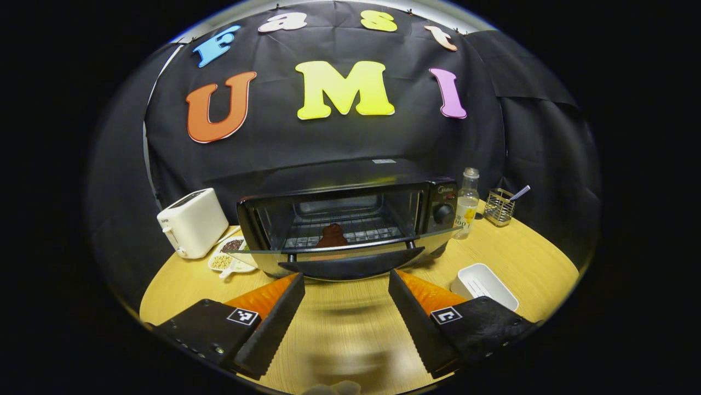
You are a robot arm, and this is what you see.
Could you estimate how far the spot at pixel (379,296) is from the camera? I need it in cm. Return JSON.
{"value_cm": 24.4}
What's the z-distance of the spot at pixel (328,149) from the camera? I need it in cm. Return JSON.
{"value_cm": 54.1}
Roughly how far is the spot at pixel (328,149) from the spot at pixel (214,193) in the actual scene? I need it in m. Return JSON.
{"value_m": 0.409}
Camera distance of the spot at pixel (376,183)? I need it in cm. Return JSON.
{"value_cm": 21.5}
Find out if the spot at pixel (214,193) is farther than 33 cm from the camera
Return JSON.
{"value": true}
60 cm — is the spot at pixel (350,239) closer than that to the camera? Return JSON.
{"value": true}
